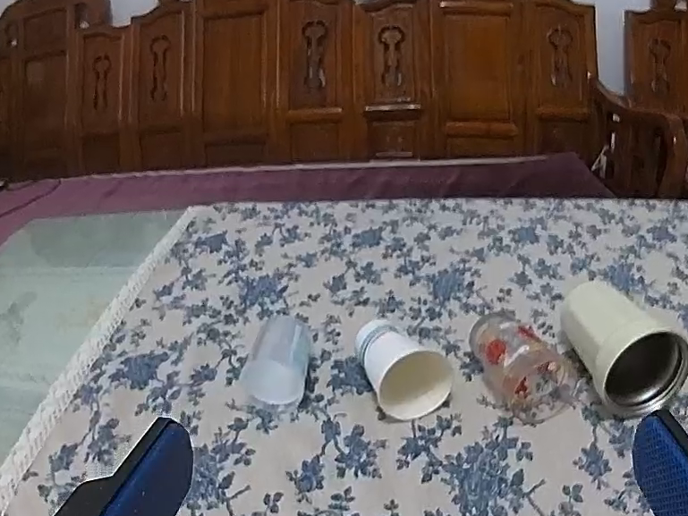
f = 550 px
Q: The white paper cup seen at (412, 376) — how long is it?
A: 92 mm
